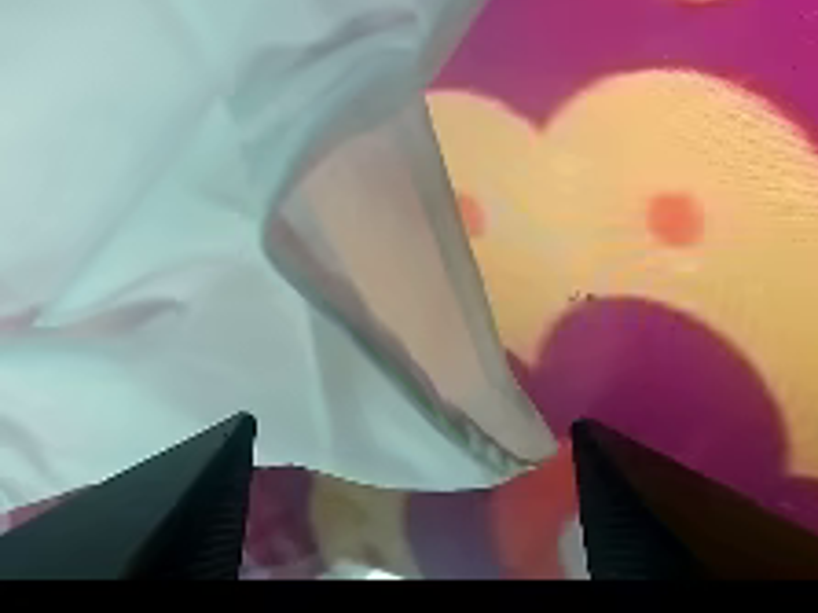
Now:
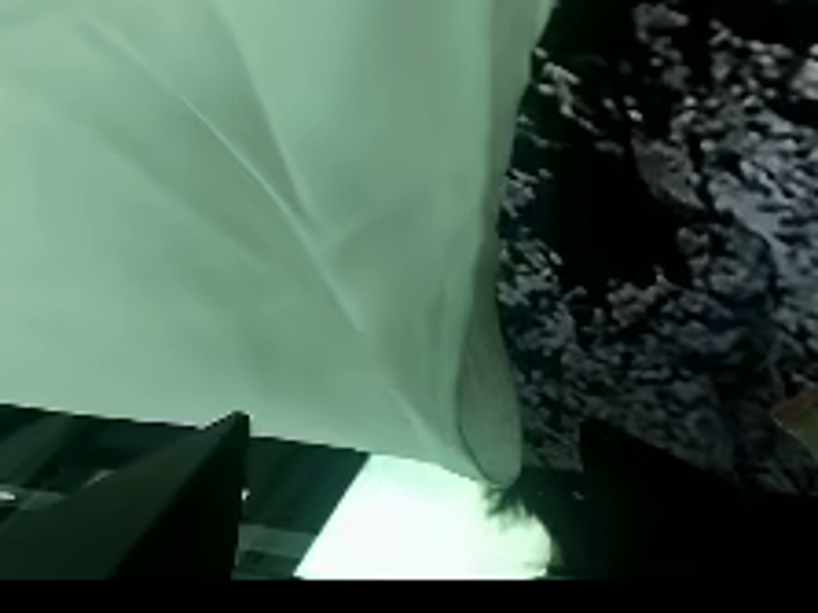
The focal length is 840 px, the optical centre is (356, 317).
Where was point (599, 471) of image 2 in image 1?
on the gripper
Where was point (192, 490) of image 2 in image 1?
on the gripper
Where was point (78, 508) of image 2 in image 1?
on the gripper
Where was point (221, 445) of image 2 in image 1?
on the gripper
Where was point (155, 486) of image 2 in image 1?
on the gripper
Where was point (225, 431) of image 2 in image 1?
on the gripper
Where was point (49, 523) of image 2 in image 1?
on the gripper
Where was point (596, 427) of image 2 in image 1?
on the gripper
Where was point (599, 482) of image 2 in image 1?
on the gripper
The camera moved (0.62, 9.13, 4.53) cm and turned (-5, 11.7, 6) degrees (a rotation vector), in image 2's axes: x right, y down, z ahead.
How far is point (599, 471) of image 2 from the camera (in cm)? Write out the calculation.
Match in image 1: it moves with the camera, so can't triangulate
Estimated depth ≈ 15.4 cm
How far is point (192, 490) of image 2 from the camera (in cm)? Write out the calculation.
Match in image 1: it moves with the camera, so can't triangulate
Estimated depth ≈ 13.4 cm
